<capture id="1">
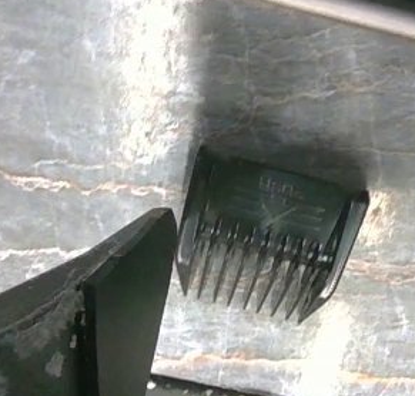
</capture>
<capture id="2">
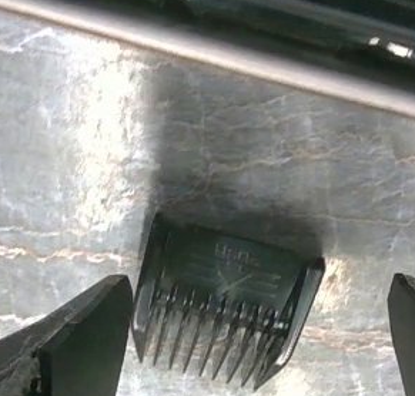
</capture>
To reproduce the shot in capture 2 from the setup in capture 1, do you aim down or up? up
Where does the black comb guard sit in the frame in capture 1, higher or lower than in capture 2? higher
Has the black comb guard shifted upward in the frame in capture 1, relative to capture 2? yes
